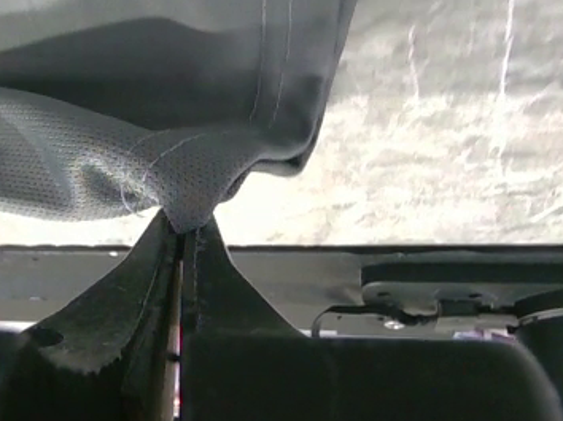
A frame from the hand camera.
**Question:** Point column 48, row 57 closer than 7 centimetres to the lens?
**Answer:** No.

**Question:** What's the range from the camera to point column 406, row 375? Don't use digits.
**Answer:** Three centimetres.

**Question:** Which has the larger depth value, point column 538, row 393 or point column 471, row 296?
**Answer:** Point column 471, row 296.

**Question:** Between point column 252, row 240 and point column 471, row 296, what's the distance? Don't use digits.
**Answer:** Eleven centimetres.

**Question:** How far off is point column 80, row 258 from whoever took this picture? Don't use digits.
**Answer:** Thirty-one centimetres.

